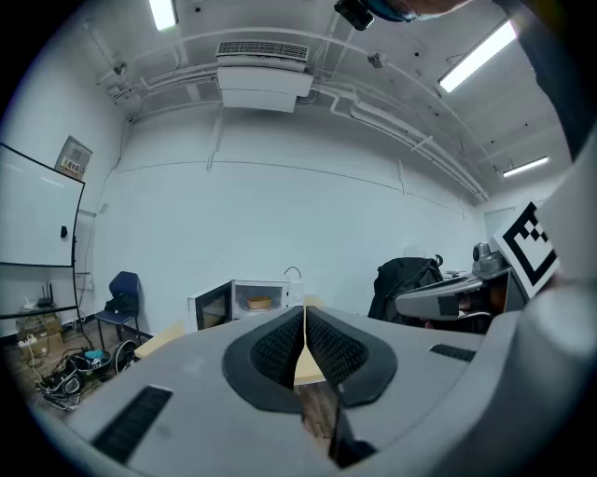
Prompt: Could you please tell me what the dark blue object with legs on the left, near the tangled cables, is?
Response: It is a chair.

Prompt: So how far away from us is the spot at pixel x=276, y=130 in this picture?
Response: roughly 1.47 m

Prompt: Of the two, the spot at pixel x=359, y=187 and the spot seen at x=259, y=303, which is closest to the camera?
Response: the spot seen at x=259, y=303

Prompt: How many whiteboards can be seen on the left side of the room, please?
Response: There is one whiteboard.

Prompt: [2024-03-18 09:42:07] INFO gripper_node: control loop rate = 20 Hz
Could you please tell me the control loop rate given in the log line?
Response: 20 Hz

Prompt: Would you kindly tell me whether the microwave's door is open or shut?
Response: The microwave's door is open.

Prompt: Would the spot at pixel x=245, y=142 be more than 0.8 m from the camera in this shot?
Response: yes

